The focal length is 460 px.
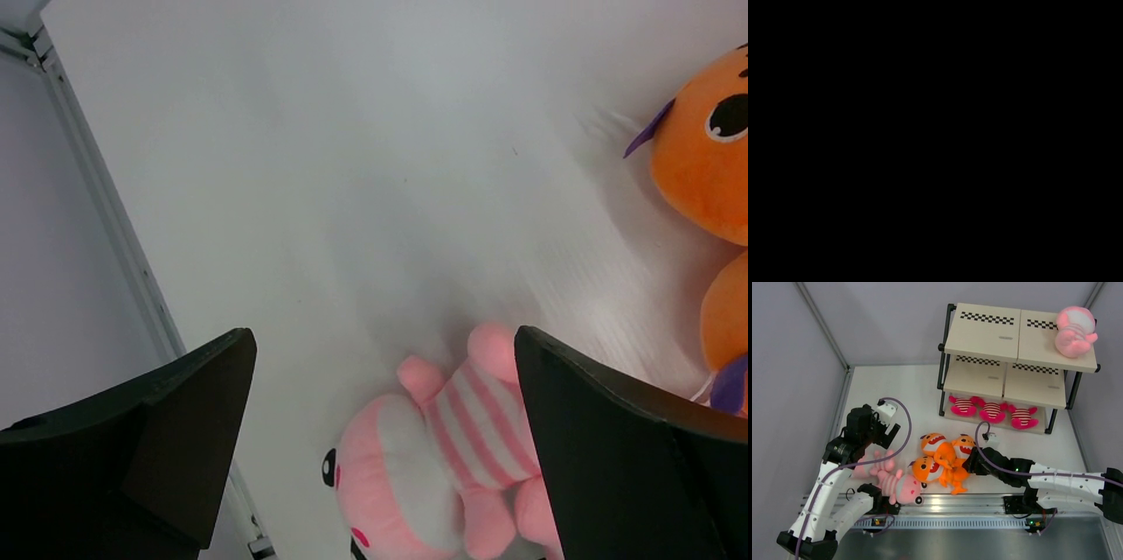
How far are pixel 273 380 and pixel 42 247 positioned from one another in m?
0.28

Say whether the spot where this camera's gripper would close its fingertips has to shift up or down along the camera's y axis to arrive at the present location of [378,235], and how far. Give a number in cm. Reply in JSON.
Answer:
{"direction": "up", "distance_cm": 5.7}

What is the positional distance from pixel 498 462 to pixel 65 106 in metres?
0.60

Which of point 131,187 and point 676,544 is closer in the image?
point 676,544

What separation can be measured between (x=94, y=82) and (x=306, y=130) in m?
0.27

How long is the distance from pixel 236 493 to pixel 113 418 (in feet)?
1.43

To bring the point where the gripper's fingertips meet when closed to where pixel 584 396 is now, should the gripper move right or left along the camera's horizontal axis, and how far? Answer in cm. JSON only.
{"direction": "right", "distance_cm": 4.3}

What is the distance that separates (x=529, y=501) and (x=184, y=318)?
34.4 cm

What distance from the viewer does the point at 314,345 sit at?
0.40 metres

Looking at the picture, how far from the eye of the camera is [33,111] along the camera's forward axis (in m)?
0.53

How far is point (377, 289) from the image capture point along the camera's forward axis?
1.231ft

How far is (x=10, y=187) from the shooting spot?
458 millimetres

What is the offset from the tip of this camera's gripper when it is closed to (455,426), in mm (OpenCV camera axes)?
(47, 74, 141)

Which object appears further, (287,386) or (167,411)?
(287,386)

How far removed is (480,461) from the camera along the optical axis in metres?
0.28

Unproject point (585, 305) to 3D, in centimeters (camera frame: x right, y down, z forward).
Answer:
(14.5, 1.7, 32.1)

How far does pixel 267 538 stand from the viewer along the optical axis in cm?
43.9

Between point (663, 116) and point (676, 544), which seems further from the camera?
point (663, 116)

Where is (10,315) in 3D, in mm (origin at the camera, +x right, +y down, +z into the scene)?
(-329, 31, 401)

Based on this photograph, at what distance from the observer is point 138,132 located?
18.25 inches

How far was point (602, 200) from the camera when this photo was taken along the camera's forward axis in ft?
1.04

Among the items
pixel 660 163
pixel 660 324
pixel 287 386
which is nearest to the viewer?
pixel 660 163

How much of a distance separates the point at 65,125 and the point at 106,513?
0.61 metres

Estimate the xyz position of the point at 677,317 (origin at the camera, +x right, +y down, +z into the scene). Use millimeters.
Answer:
(198, 24, 302)

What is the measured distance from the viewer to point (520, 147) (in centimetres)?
33.5

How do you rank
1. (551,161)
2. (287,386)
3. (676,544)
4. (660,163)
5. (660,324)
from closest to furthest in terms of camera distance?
(676,544), (660,163), (660,324), (551,161), (287,386)

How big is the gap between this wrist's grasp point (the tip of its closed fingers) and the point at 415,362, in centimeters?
18.7
